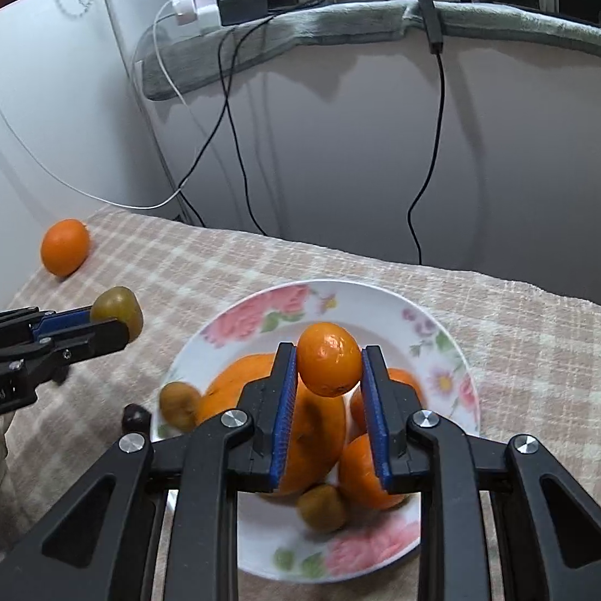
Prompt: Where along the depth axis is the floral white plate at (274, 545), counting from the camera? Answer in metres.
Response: Roughly 0.117 metres.

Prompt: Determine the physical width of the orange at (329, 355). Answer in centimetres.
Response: Something like 2.2 centimetres.

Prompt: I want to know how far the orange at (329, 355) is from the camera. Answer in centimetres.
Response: Estimated at 11.0 centimetres.

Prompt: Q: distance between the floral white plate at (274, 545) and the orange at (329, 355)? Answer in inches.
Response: I'd say 4.1 inches.

